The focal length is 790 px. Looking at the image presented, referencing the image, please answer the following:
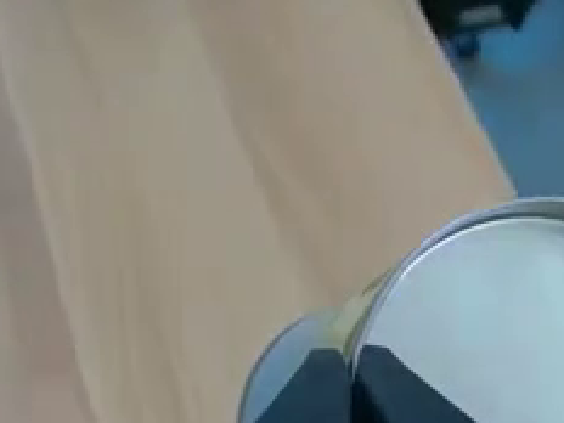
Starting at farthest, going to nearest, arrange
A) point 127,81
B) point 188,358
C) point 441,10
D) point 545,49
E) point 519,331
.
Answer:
1. point 545,49
2. point 441,10
3. point 127,81
4. point 188,358
5. point 519,331

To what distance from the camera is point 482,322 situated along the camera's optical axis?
0.406 feet

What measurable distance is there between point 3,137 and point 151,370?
26.8 cm

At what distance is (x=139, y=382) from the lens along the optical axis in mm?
292

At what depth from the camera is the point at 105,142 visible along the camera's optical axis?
0.339 metres

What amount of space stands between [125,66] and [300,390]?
0.956 feet

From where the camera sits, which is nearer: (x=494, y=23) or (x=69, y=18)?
(x=69, y=18)

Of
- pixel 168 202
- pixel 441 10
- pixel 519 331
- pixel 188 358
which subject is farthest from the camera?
pixel 441 10

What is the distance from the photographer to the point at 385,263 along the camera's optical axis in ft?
1.072

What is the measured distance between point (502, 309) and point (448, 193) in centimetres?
22.5

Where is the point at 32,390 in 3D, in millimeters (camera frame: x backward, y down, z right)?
(-432, 100, -139)

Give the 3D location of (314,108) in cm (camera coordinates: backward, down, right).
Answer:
(-35.9, -4.6, 1.5)

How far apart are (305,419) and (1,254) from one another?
1.386 ft

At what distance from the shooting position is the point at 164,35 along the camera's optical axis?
36.9 centimetres

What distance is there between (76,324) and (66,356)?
154 mm

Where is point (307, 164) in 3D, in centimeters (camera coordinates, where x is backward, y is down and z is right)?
(-34.5, -2.0, 1.1)

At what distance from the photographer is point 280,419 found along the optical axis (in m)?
0.081

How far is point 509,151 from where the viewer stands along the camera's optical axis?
4.959 feet

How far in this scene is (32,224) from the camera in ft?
1.568

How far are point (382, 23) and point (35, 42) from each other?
0.164 m

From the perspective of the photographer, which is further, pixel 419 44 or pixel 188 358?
pixel 419 44

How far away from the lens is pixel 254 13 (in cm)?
38.0

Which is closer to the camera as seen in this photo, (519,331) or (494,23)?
(519,331)
